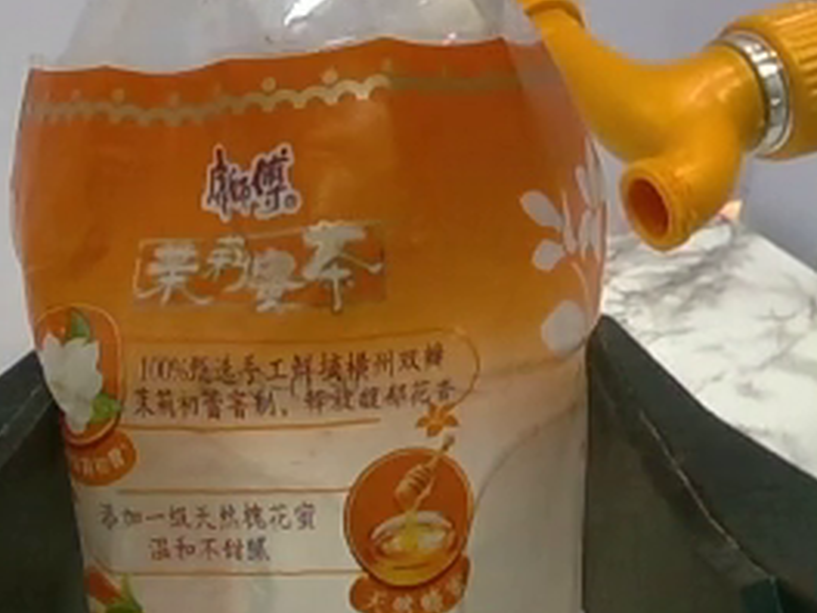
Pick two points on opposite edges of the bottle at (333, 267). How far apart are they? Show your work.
True size ≈ 5.5 cm
Opposite edges: (26, 267), (601, 267)
Size in the image = 601 - 26 = 575 px
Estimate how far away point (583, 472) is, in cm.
12.5
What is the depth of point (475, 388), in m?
0.106
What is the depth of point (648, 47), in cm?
81.2
